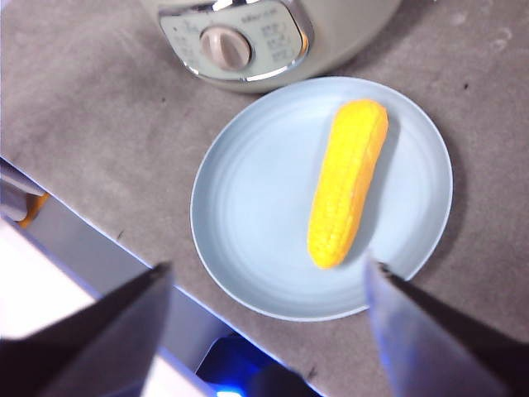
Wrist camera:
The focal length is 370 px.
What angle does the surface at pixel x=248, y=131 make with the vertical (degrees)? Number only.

47

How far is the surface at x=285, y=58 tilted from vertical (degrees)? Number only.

4

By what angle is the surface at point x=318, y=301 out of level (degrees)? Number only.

32

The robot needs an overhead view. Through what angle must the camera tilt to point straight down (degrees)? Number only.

32

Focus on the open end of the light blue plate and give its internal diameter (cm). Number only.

19.2

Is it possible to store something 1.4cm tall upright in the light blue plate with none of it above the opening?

Yes.

